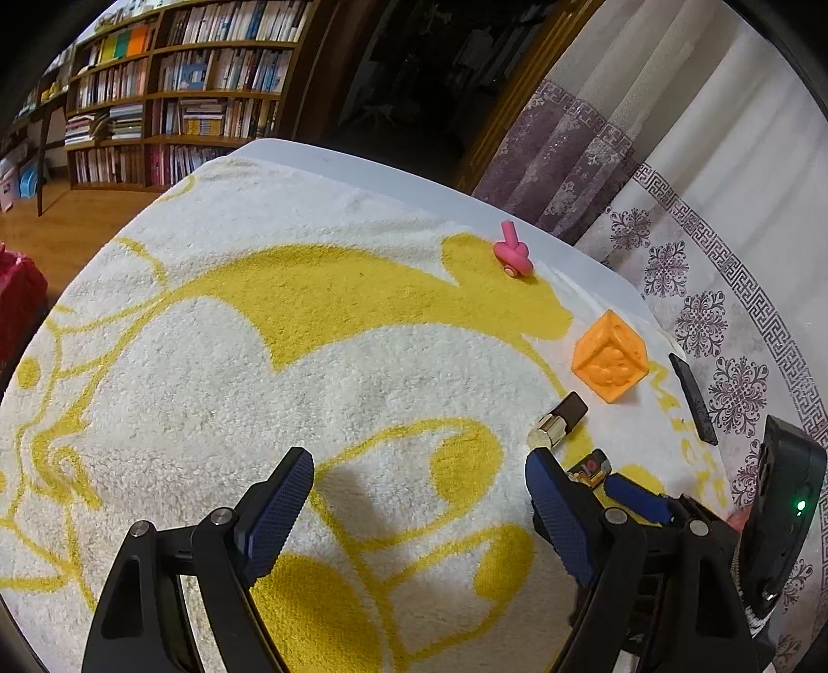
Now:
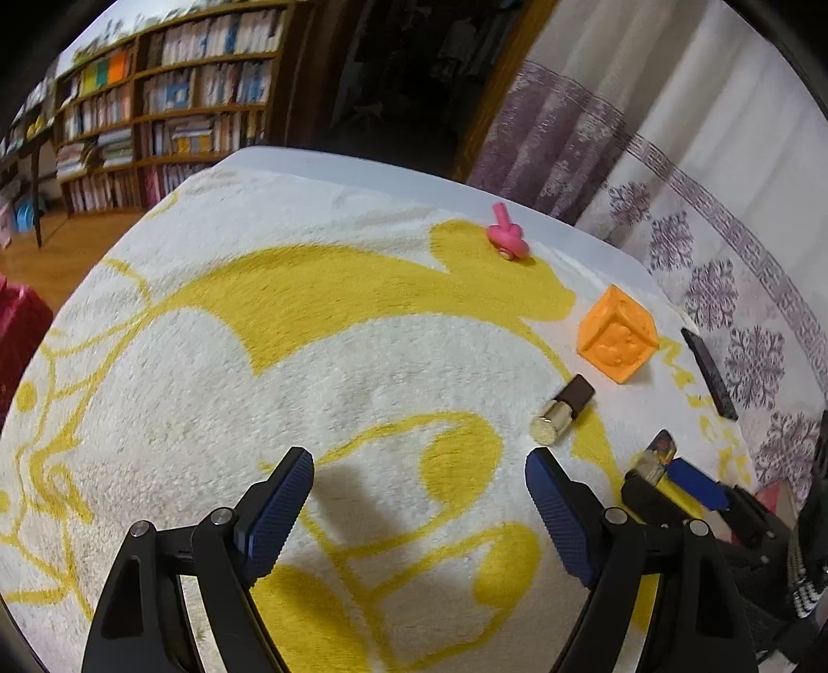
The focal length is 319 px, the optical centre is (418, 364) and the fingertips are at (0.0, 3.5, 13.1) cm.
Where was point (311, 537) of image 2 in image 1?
[328, 530]
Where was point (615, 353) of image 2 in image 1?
[607, 374]
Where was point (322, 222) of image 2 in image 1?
[339, 224]
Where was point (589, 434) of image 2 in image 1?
[579, 448]
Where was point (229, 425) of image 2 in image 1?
[248, 419]
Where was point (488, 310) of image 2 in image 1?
[493, 325]
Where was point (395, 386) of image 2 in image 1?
[407, 391]
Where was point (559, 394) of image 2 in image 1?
[554, 409]
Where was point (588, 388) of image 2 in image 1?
[582, 405]
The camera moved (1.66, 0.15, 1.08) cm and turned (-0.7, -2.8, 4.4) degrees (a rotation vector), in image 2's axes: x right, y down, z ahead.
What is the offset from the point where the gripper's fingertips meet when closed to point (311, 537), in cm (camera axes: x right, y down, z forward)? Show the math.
Match in image 1: (328, 530)
Lens distortion: too large to triangulate
Estimated depth ≈ 11.1 cm
Right of the camera ≈ -4.4 cm
Down from the camera ≈ 7.1 cm
From the fingertips = (right, down, depth) − fingertips = (-4.4, 7.1, 11.1) − (0.0, 3.5, 13.1) = (-4.4, 3.6, -2.0) cm
Would closing now pinch that exact spot? no
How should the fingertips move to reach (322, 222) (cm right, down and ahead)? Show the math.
Match in image 1: (339, 224)
Lens distortion: too large to triangulate
Estimated depth ≈ 24.8 cm
Right of the camera ≈ -8.3 cm
Down from the camera ≈ -12.3 cm
From the fingertips = (right, down, depth) − fingertips = (-8.3, -12.3, 24.8) − (0.0, 3.5, 13.1) = (-8.3, -15.8, 11.7) cm
Would closing now pinch that exact spot? no
